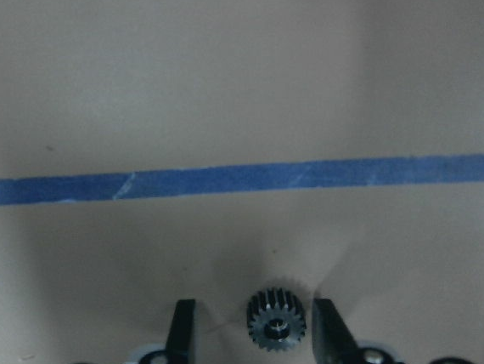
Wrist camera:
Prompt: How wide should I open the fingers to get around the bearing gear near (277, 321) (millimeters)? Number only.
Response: 22

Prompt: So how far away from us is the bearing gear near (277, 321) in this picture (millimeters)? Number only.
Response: 152

